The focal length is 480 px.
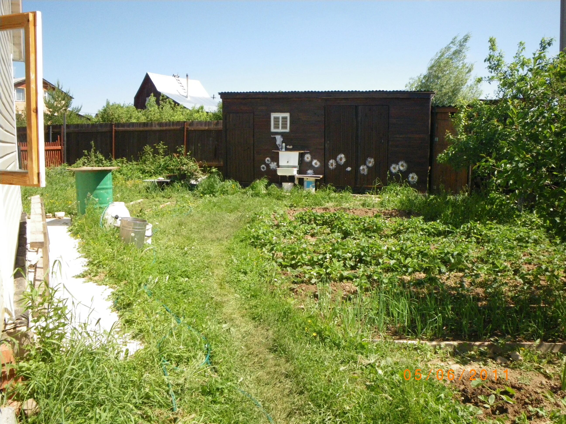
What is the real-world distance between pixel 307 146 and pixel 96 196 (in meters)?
7.67

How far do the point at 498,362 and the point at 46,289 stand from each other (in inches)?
140

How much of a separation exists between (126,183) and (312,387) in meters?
11.3

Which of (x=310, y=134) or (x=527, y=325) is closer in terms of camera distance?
(x=527, y=325)

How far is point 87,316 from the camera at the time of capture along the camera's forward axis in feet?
13.3

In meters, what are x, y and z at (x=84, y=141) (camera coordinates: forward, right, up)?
(18.67, -7.69, 2.73)

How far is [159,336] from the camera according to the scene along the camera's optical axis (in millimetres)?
3943

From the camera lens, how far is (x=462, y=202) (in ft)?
33.5

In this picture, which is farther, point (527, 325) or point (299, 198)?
point (299, 198)

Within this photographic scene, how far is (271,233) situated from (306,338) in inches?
141

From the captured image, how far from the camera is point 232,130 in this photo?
15422mm

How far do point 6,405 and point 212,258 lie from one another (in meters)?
3.98

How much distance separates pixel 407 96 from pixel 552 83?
341 inches

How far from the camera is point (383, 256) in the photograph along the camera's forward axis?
248 inches

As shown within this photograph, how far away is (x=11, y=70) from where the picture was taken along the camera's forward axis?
5.86 m

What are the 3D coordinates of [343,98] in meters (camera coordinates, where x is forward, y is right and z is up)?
(14.41, 1.80, 3.39)

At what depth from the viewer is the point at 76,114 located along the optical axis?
3259 centimetres

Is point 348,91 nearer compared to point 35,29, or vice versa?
point 35,29

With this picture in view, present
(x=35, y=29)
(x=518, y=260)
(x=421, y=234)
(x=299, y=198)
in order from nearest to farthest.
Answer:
(x=35, y=29)
(x=518, y=260)
(x=421, y=234)
(x=299, y=198)

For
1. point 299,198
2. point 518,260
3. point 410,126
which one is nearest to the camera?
point 518,260

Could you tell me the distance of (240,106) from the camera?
1529cm

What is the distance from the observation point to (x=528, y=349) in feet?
13.1

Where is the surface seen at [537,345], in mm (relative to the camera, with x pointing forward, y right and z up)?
(3996, 2105, -1108)
